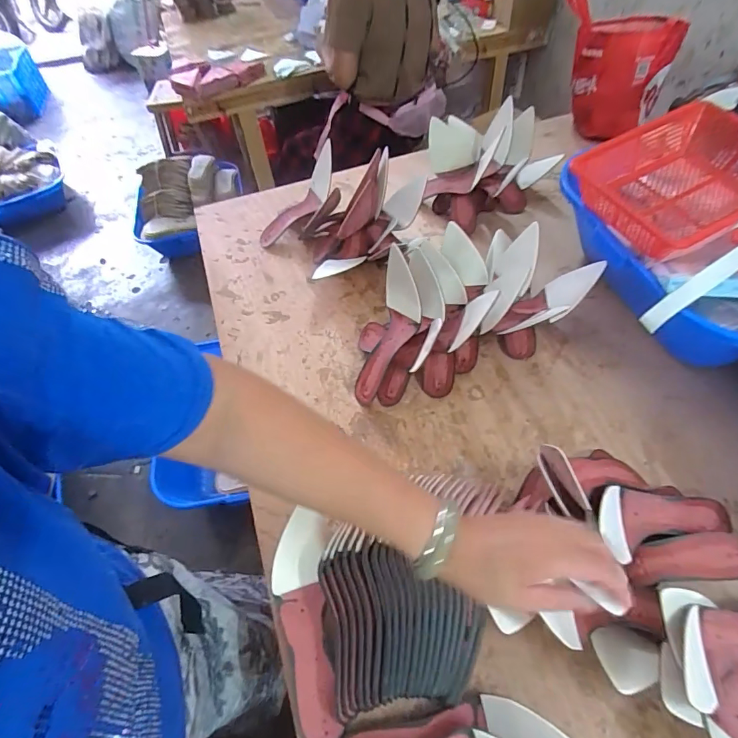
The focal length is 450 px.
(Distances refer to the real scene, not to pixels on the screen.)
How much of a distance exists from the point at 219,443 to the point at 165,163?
7.567ft

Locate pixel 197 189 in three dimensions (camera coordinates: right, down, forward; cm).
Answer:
(-82.2, -86.0, 214.6)

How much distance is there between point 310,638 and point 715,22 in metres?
1.723

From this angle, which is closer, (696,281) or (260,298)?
(696,281)

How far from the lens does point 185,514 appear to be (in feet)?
4.961

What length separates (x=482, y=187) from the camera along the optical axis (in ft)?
3.406

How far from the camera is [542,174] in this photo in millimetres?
1078

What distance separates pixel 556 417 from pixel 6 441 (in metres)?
0.694

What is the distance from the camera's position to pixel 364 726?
49.7 centimetres

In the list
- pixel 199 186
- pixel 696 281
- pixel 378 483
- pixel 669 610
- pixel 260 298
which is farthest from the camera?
pixel 199 186

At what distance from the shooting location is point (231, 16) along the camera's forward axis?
2241mm

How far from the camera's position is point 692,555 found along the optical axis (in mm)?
535

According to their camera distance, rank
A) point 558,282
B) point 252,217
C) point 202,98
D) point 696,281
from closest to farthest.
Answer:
point 696,281 → point 558,282 → point 252,217 → point 202,98

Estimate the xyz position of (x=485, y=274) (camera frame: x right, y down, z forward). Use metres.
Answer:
(0.213, -0.172, 0.816)

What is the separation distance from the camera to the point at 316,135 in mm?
1740

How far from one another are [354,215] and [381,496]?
2.101ft

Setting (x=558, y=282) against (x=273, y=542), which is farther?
(x=558, y=282)

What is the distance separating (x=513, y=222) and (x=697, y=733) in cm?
95.2

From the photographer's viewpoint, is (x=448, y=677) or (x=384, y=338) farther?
(x=384, y=338)

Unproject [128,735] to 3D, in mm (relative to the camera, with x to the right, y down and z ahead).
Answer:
(-153, 233, 284)

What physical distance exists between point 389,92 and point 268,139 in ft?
4.451

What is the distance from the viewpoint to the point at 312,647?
1.764ft

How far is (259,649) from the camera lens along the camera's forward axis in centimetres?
71.4
